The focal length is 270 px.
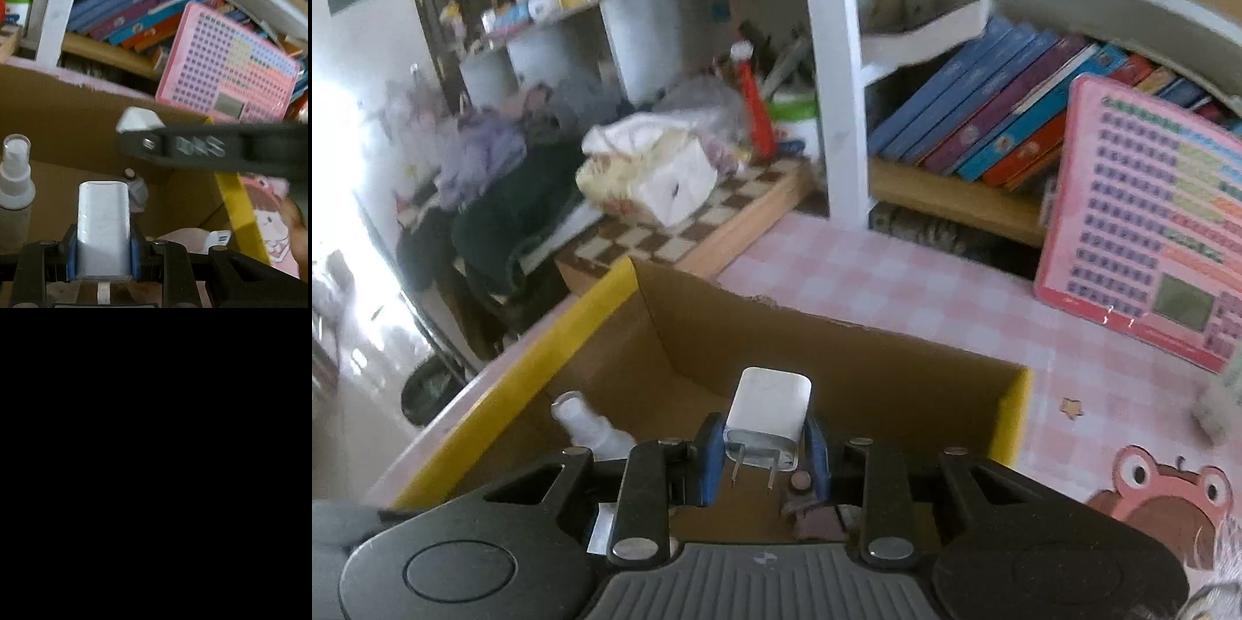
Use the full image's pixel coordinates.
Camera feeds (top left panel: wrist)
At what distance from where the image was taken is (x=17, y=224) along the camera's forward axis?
17.9 cm

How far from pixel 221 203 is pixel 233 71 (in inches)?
14.67

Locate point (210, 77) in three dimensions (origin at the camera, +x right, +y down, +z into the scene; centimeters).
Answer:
(11.7, -15.0, 51.9)

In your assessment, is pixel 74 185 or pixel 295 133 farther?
pixel 74 185

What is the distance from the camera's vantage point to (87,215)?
0.12m

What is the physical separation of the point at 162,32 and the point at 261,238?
46.7 centimetres

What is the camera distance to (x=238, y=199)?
222 mm

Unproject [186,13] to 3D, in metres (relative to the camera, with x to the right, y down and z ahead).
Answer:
(0.070, -0.264, 0.464)

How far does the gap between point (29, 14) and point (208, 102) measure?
0.41 metres

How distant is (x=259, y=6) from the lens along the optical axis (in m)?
0.64

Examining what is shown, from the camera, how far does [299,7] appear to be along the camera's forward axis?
46.6cm

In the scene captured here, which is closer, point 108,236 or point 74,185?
point 108,236

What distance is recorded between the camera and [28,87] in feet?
0.74

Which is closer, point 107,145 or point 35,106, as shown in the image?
point 35,106

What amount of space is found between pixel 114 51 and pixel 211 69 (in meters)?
0.20

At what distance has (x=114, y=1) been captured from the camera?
478 mm

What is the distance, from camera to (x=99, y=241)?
11.7cm

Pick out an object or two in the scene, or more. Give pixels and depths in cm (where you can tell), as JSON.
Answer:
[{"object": "clear spray bottle", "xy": [12, 190]}, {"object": "white USB plug", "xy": [213, 237], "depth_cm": 16.4}, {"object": "white rectangular block", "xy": [103, 219], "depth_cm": 12.4}, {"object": "cardboard box", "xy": [69, 117], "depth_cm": 25.6}, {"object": "pink toy laptop", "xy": [225, 77], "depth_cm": 52.7}, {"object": "small bottle", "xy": [135, 186], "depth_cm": 27.2}]
